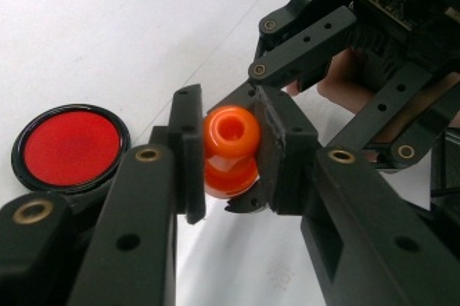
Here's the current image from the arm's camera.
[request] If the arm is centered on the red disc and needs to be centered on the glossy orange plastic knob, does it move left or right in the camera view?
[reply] Right
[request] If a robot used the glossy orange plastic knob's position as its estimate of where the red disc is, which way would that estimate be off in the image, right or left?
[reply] Right
